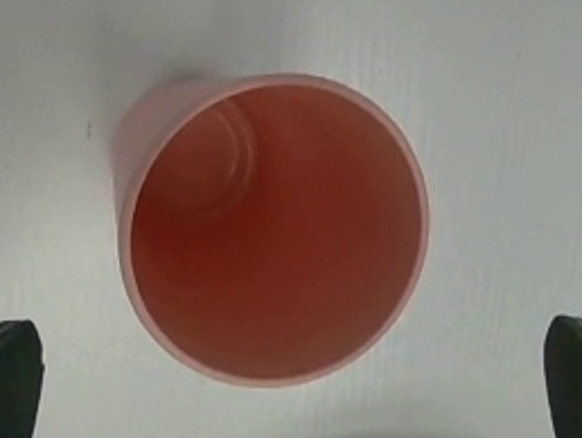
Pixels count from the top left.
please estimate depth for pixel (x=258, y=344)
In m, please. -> ~0.267 m
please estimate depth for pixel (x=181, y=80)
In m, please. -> ~0.343 m
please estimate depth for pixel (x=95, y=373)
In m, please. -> ~0.362 m
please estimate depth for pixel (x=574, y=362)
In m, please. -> ~0.134 m
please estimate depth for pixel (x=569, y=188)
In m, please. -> ~0.412 m
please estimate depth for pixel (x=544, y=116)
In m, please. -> ~0.397 m
